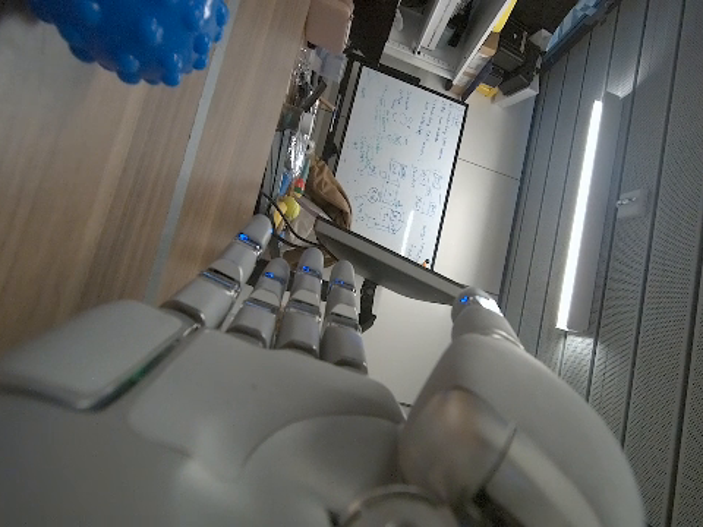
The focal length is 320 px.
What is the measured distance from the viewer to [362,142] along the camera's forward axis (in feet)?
7.051

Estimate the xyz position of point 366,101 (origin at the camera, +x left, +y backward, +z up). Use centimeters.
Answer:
(-10.6, -219.3, 100.0)

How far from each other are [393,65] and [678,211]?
2089mm

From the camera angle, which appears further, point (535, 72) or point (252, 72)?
point (535, 72)

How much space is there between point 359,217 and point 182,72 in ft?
6.488

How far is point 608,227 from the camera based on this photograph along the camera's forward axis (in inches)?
66.49

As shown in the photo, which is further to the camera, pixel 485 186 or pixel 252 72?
pixel 485 186

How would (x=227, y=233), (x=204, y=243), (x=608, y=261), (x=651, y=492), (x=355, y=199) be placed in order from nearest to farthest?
(x=204, y=243) < (x=227, y=233) < (x=651, y=492) < (x=608, y=261) < (x=355, y=199)

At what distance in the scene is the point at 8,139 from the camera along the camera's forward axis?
11.6 centimetres

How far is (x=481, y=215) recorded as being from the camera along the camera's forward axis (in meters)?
2.533

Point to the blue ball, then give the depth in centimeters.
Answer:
(134, 37), 10.4 centimeters

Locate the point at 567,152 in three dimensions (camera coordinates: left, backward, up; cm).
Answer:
(-144.9, -214.5, 68.3)

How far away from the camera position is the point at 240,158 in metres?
0.381

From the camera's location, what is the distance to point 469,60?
89.96 inches

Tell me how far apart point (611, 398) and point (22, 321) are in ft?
6.319

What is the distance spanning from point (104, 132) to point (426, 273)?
0.529 m

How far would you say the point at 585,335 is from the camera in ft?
5.382

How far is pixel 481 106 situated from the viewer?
8.709 ft
